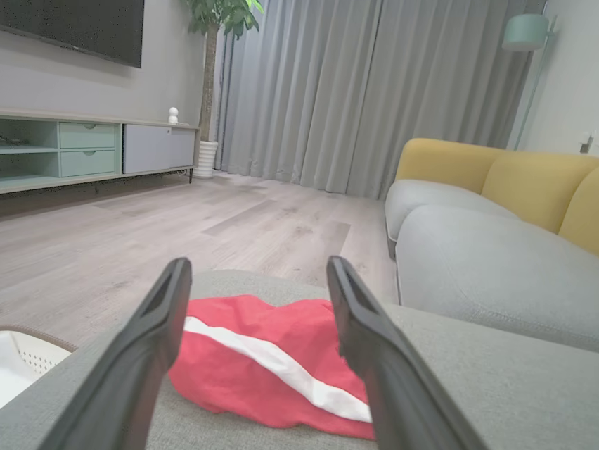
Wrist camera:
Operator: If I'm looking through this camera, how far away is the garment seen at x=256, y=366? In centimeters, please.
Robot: Approximately 25.5 cm.
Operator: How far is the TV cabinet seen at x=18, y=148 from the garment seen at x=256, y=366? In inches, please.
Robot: Approximately 72.4 in.
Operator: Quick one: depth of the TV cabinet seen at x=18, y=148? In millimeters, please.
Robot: Approximately 1472 mm.
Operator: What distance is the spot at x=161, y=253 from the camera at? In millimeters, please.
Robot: Approximately 1429 mm.
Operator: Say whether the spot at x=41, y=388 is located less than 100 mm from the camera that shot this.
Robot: No.
